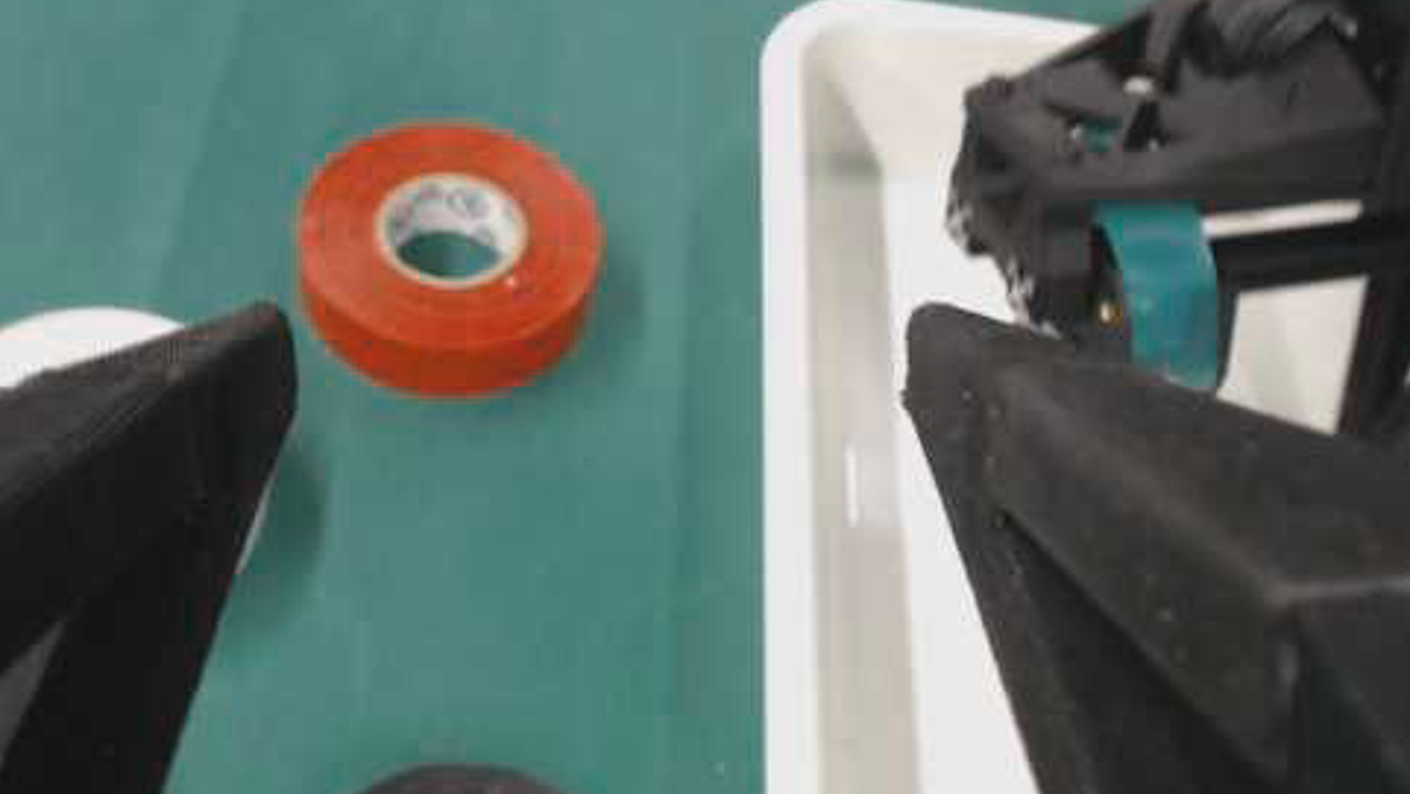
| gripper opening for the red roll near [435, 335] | 70 millimetres |
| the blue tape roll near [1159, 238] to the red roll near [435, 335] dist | 172 millimetres |
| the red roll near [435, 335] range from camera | 432 millimetres |
